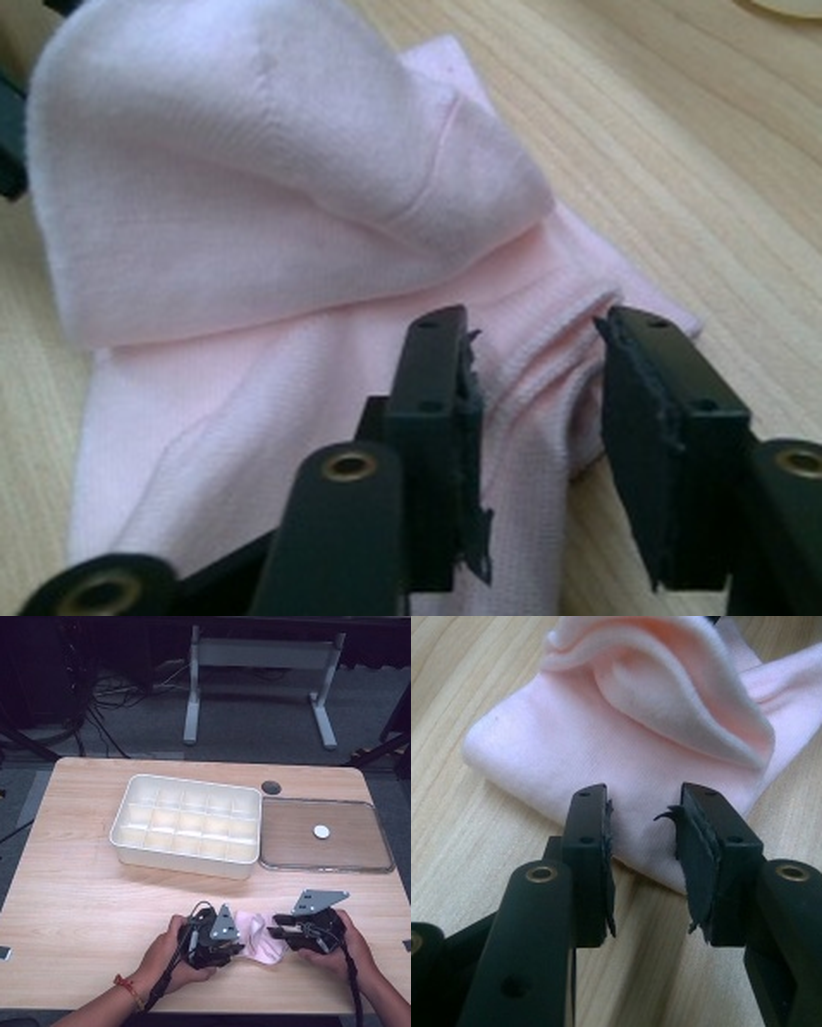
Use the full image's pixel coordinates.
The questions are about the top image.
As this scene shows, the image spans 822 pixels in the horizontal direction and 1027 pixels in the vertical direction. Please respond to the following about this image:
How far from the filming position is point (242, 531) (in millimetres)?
93

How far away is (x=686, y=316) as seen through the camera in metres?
0.116

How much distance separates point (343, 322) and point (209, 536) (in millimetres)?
37

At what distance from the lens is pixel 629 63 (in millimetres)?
149

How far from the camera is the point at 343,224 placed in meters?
0.096

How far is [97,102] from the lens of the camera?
81 millimetres

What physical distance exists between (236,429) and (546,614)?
51 mm

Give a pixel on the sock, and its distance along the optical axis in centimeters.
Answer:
(269, 197), 9.3 centimeters

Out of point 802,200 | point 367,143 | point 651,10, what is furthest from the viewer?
point 651,10

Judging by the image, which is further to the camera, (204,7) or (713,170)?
(713,170)

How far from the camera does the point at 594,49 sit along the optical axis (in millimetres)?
152

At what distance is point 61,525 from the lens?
0.115 m

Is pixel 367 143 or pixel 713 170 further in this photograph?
pixel 713 170

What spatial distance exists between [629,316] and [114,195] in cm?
7.0

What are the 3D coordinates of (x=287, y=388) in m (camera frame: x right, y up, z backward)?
(-0.018, -0.012, -0.099)

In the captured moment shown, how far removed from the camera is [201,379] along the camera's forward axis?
105 mm

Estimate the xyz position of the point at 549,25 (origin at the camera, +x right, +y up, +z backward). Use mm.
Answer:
(34, 70, -157)

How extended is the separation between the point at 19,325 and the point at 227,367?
56 millimetres
